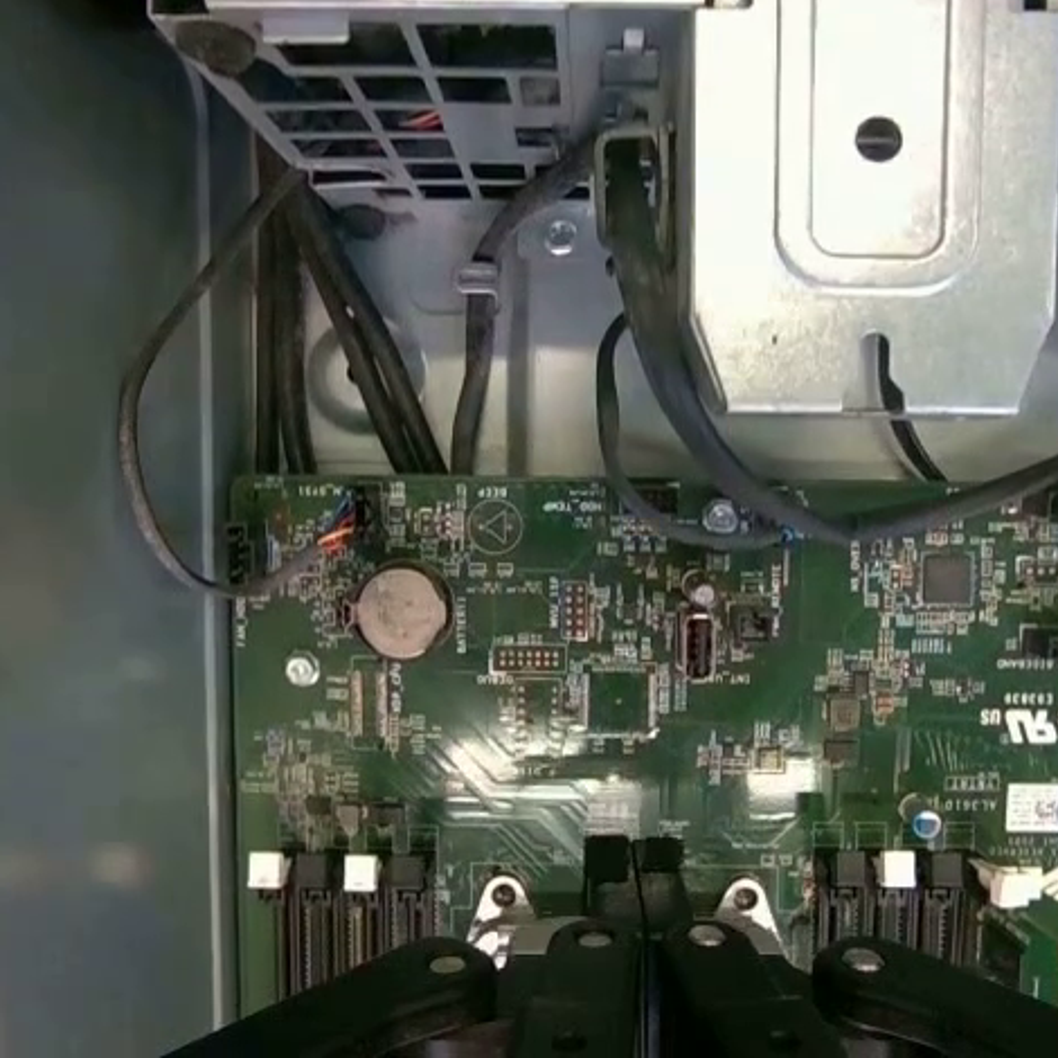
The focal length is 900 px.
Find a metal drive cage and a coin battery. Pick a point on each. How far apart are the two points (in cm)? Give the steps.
Metal drive cage: at (874, 201), depth ≈ 11.6 cm
Coin battery: at (404, 611), depth ≈ 19.6 cm
Offset across the image ≈ 9.8 cm
Depth offset = 19.6 - 11.6 = 8.0 cm
Straight-line distance = √(offset across the image² + depth offset²) = √(9.8² + 8.0²) = 12.7 cm
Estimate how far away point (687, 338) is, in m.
0.123
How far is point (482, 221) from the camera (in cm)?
21.2
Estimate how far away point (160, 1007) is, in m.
0.177
